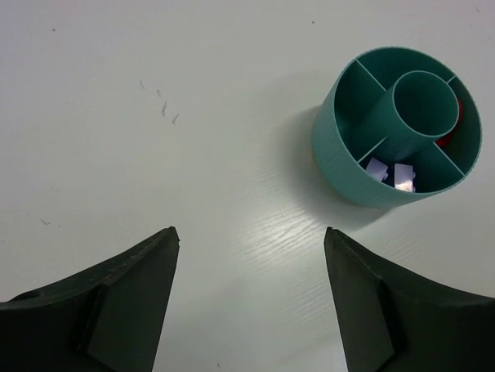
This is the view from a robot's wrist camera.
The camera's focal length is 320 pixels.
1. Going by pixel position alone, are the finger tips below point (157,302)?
No.
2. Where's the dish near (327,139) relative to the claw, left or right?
Right.
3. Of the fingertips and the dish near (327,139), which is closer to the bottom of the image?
The fingertips are closer to the bottom edge than the dish near (327,139).
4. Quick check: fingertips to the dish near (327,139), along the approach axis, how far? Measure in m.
Still 0.155 m.
